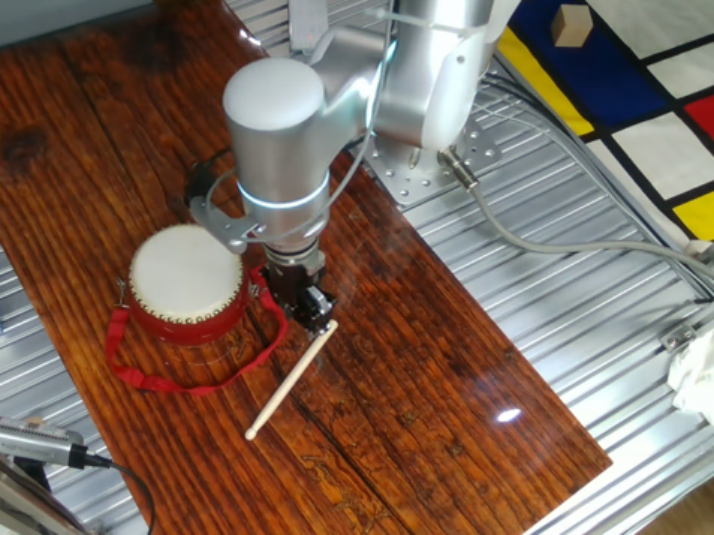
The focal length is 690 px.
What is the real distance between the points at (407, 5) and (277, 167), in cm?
19.4
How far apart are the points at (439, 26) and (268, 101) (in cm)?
17.9
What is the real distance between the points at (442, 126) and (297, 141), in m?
0.145
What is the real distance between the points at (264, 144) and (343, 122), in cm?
9.3
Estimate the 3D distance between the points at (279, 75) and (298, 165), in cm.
10.0
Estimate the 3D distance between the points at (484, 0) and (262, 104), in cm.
22.9
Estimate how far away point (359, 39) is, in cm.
69.9
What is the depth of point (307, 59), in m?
0.615
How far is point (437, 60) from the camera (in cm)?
65.1
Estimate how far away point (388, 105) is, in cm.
68.4
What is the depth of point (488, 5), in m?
0.643
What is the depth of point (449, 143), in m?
0.698
